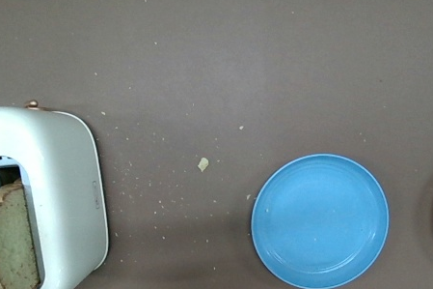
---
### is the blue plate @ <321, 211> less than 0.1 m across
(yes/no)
No

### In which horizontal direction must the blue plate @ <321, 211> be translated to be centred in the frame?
Left

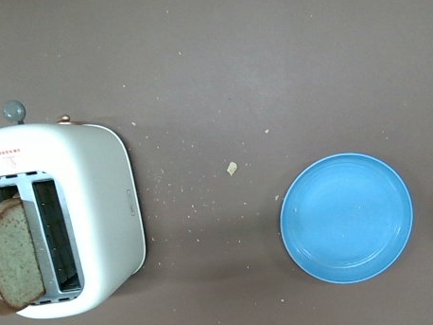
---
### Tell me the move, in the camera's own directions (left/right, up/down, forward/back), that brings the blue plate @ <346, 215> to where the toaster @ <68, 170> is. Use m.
Left 0.339 m, up 0.049 m and back 0.170 m

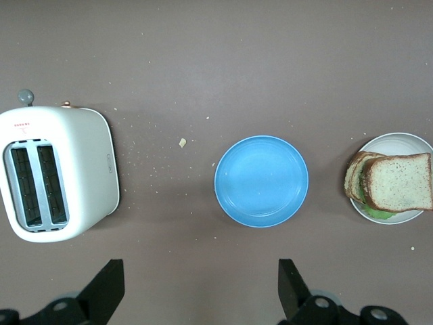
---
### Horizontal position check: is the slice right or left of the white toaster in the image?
Right

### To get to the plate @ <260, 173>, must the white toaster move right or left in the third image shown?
Right

